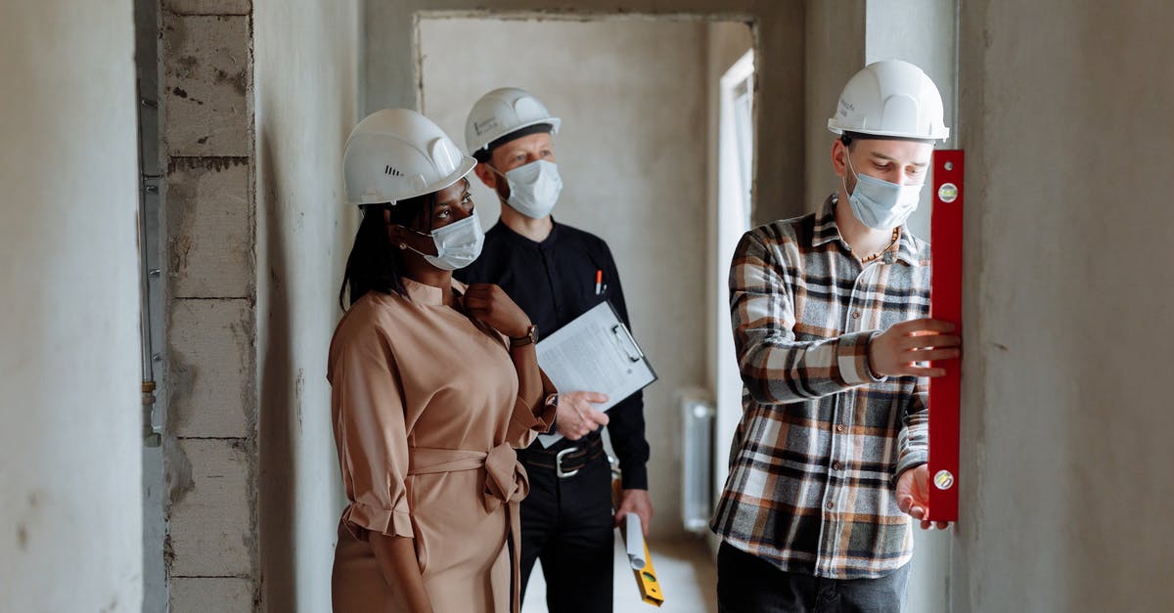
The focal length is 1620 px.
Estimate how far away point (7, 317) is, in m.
2.32
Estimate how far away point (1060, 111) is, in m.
2.29
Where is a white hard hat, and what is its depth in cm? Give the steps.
Position in the image: (399, 157)
Edge pixels: (342, 163), (475, 159)
Size in the image = sqrt((475 - 342)^2 + (163 - 159)^2) = 133 px
Real size: about 27.9 cm
Depth = focal length * real size / size in the image = 1620 * 27.9 / 133 = 339.8 cm
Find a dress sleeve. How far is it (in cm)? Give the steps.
Position in the image: (371, 436)
Edge pixels: (359, 334), (381, 532)
Size in the image = sqrt((381 - 359)^2 + (532 - 334)^2) = 199 px
Real size: about 39.0 cm
Depth = focal length * real size / size in the image = 1620 * 39.0 / 199 = 317.5 cm
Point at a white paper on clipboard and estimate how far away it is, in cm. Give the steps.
Position in the image: (594, 360)
Edge pixels: (547, 375), (636, 344)
Size in the image = sqrt((636 - 547)^2 + (375 - 344)^2) = 94 px
Real size: about 23.9 cm
Depth = focal length * real size / size in the image = 1620 * 23.9 / 94 = 411.9 cm
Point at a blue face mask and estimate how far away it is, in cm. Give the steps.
Position in the image: (880, 199)
Edge pixels: (840, 180), (911, 213)
Size in the image = sqrt((911 - 840)^2 + (213 - 180)^2) = 78 px
Real size: about 15.4 cm
Depth = focal length * real size / size in the image = 1620 * 15.4 / 78 = 319.8 cm
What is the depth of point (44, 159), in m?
2.41
